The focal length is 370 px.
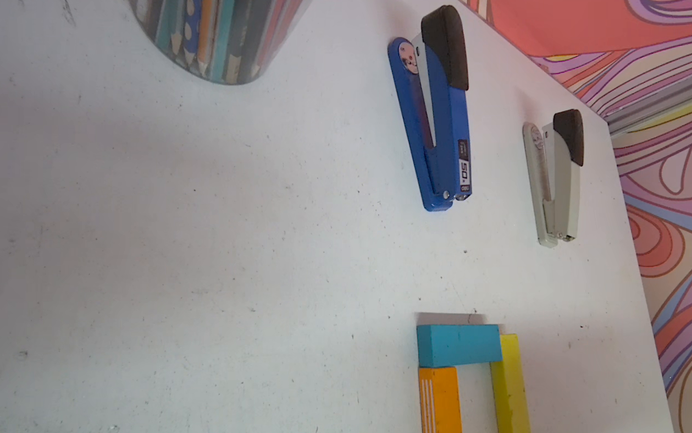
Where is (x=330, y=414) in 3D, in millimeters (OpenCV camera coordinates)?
(-9, 112, 213)

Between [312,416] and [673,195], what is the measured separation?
0.76 metres

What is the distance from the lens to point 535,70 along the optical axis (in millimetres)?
541

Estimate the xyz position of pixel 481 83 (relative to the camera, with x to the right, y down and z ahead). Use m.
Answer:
(0.157, -0.140, 0.435)

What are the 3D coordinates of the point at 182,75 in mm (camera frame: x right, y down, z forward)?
(-92, -73, 222)

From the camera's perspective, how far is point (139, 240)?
0.18m

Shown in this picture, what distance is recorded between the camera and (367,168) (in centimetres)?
28.9

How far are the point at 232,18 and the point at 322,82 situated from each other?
0.324 ft

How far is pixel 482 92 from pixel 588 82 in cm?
33.9

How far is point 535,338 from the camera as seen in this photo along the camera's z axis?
1.192ft

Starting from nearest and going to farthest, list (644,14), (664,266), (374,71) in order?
(374,71) → (644,14) → (664,266)

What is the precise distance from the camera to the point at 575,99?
2.025ft

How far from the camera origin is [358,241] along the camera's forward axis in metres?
0.26

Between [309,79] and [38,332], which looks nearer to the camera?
[38,332]

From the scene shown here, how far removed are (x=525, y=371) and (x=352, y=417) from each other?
0.21 metres

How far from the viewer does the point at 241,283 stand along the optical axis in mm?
206

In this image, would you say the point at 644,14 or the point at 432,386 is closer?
the point at 432,386

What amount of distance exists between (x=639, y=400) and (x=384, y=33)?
0.56 meters

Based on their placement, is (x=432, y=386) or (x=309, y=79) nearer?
(x=432, y=386)

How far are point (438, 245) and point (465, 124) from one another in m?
0.10

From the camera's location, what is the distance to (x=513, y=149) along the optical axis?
442 mm

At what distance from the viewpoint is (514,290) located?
0.36 meters

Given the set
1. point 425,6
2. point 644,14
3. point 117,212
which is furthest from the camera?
point 644,14
